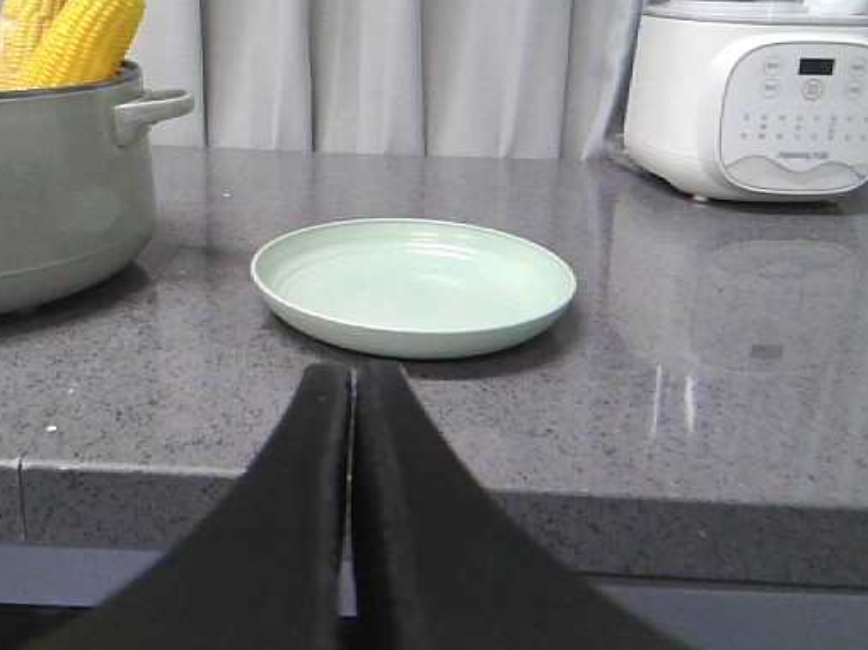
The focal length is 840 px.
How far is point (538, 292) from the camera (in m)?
0.51
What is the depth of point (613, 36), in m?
0.92
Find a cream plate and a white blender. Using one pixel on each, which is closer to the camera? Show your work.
Cream plate: at (393, 287), depth ≈ 54.1 cm
White blender: at (763, 70), depth ≈ 71.4 cm
Compare the depths: 54.1 < 71.4
Closer: cream plate
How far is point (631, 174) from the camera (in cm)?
88.4
